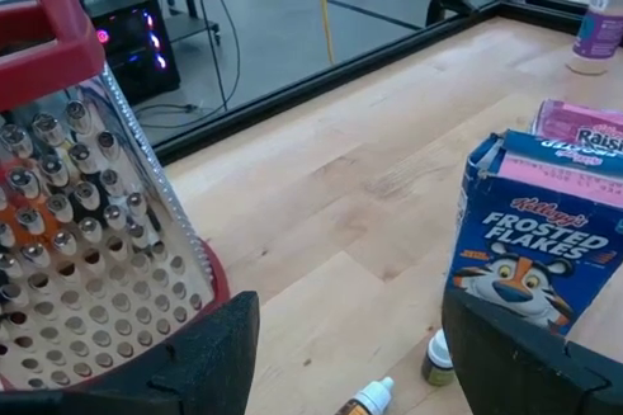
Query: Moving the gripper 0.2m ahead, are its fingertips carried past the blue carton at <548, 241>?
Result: yes
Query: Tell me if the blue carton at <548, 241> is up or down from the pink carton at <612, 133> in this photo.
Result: down
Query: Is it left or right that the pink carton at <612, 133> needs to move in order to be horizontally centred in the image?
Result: left
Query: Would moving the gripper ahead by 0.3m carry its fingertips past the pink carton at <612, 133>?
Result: yes
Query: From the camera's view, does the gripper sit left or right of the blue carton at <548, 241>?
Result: left
